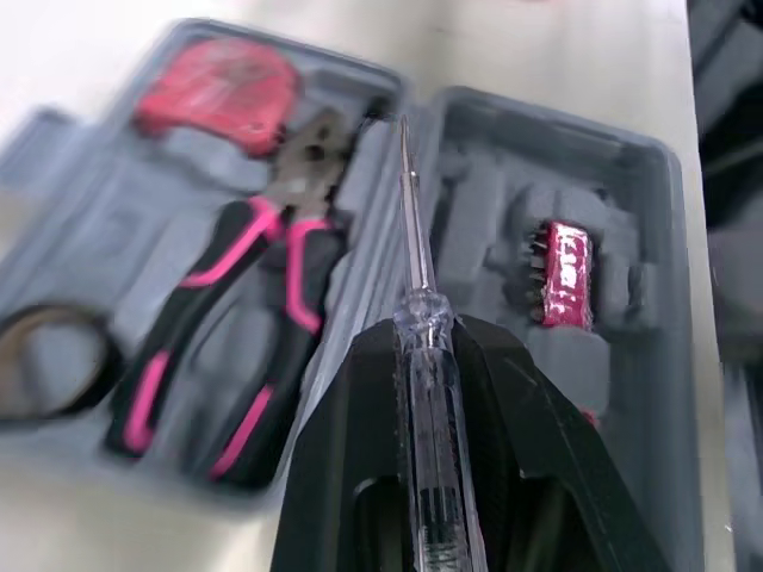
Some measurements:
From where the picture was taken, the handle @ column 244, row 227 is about 17 cm away.
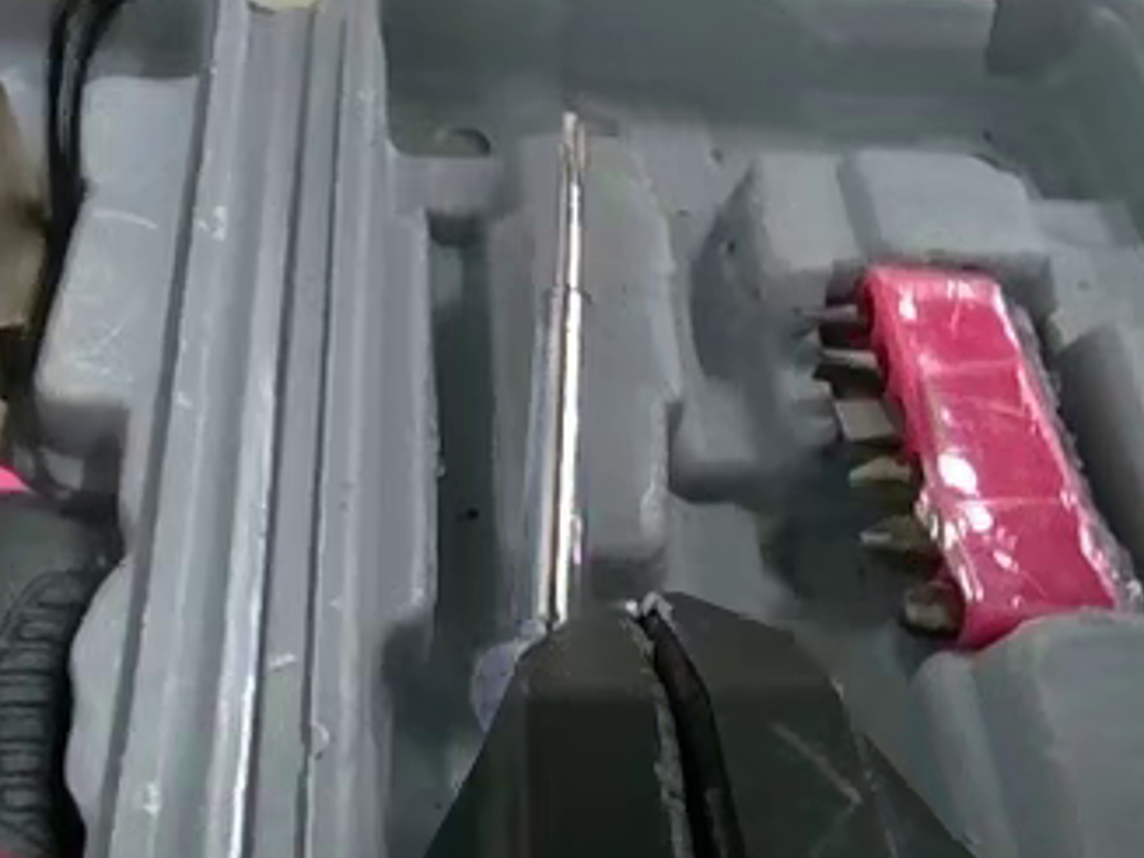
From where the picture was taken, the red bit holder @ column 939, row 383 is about 14 cm away.
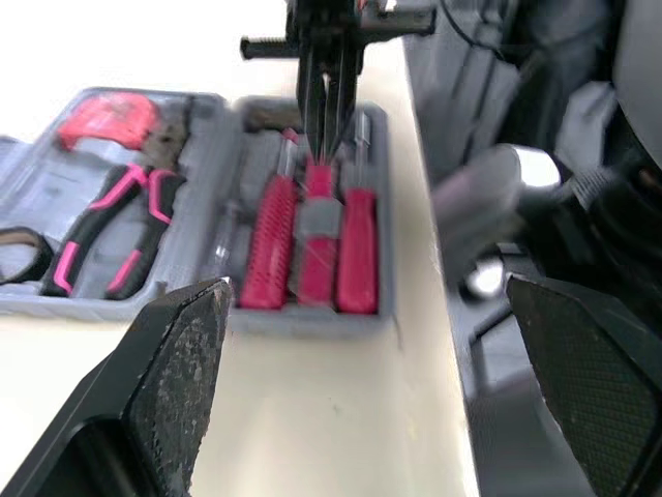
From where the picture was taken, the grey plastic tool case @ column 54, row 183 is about 26 cm away.
